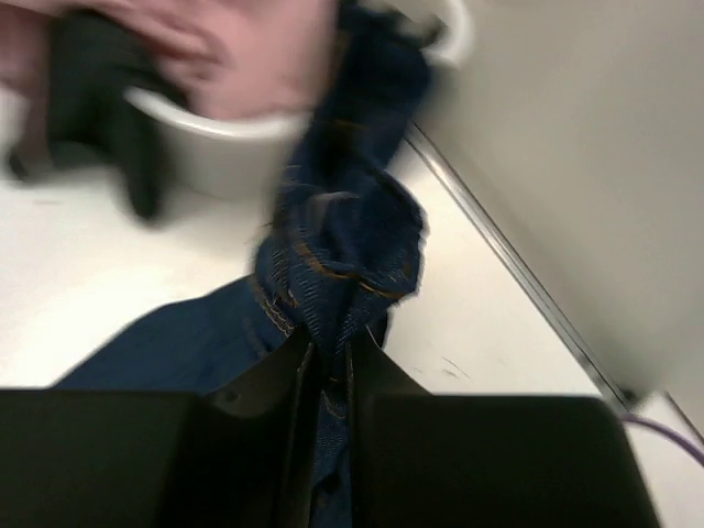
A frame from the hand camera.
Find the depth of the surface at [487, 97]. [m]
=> I'd estimate 0.477 meters.
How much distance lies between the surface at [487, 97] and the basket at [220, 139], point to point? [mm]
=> Just about 311 millimeters.
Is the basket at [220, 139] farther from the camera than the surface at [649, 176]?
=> no
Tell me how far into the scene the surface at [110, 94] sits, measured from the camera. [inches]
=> I'd say 12.4 inches.
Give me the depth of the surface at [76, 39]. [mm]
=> Approximately 316 millimeters.
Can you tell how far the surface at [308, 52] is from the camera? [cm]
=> It's roughly 32.2 centimeters from the lens.
